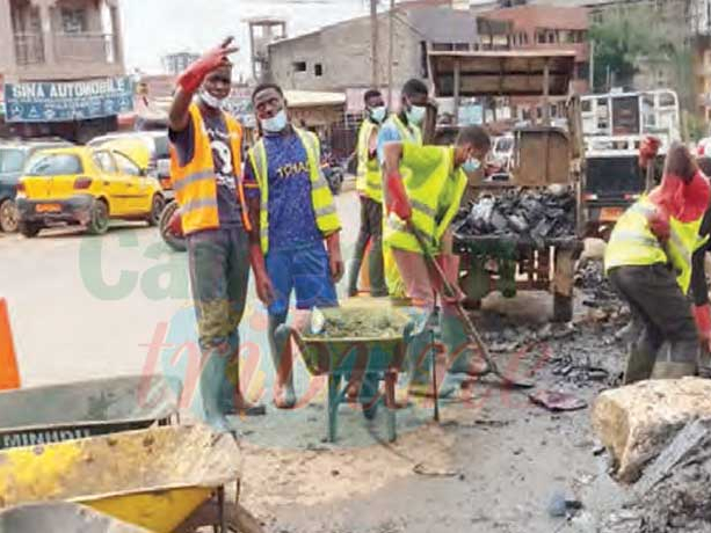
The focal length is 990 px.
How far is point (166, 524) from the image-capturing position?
3041 millimetres

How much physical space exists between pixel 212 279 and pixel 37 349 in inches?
130

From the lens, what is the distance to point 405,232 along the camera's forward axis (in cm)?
640

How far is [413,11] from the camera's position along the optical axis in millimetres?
47313

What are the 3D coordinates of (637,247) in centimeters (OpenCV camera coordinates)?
(161, -11, 571)

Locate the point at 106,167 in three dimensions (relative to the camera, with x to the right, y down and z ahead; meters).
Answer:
(-4.45, -1.77, 17.47)

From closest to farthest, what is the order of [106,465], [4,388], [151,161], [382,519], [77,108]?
[106,465] → [382,519] → [4,388] → [151,161] → [77,108]

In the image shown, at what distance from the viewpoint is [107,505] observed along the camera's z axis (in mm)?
2898

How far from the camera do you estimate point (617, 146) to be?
67.0ft

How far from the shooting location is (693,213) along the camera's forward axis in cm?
580

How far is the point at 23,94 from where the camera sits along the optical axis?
29.6m

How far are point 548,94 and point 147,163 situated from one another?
12009 millimetres

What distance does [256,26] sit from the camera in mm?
52514

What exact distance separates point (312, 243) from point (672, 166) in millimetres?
2081

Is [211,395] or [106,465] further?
[211,395]

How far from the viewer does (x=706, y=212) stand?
21.3ft

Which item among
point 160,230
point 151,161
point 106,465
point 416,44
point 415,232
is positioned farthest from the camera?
point 416,44

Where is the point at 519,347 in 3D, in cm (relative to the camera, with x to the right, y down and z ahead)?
(130, 64, 791)

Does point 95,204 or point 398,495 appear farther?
point 95,204

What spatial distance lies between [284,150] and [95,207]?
11850mm

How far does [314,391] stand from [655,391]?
233 centimetres

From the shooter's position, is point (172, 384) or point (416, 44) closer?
point (172, 384)

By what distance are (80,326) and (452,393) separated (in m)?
4.01
